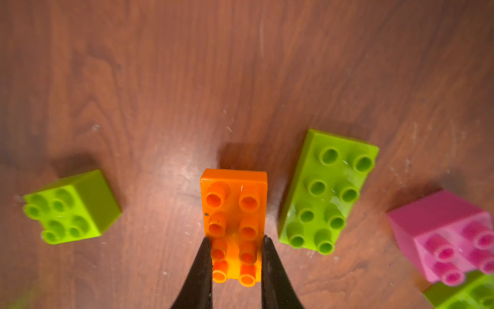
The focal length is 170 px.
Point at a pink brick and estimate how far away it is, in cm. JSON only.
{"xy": [441, 228], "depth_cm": 8.3}
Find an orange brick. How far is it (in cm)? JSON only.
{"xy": [234, 191], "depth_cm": 8.5}
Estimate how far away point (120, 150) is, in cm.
10.2
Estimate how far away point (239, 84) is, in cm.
8.7
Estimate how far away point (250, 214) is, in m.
0.088
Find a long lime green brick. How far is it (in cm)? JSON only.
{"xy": [337, 160], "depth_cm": 8.2}
